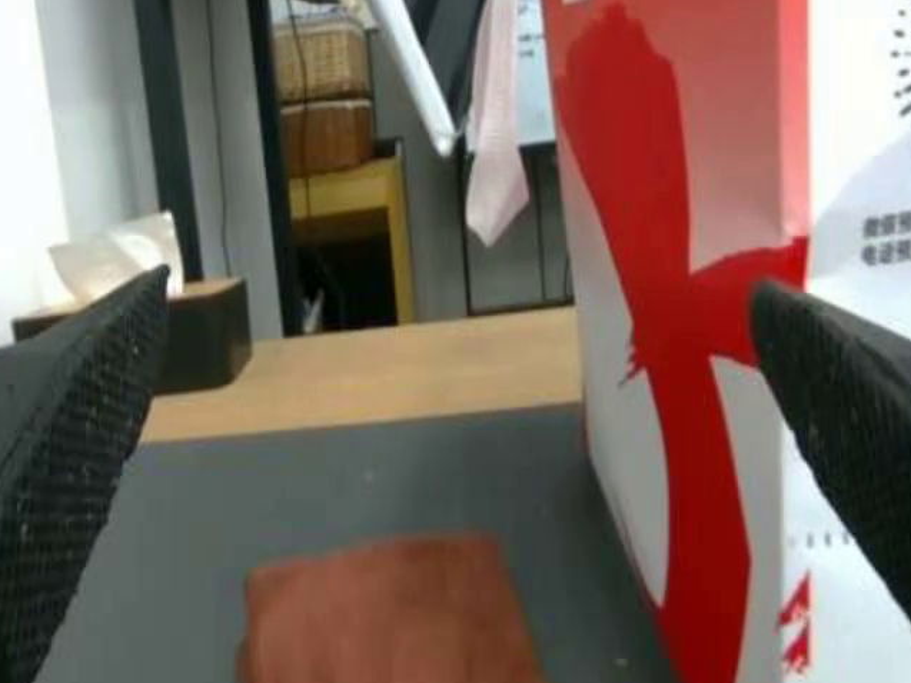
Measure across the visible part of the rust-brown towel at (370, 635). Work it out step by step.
True span ≈ 12.1 cm
Edges: (248, 635), (529, 635)
Apparent span = 529 − 248 = 281 px
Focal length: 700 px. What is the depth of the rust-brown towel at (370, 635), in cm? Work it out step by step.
Distance from the camera = focal length × true span ÷ apparent span = 700 × 12.1 ÷ 281 = 30.1 cm
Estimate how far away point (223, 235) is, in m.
1.14
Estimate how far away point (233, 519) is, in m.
0.48
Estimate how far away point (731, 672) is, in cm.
22.5
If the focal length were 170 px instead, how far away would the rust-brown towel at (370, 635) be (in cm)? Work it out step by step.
Distance from the camera = focal length × true span ÷ apparent span = 170 × 12.1 ÷ 281 = 7.3 cm
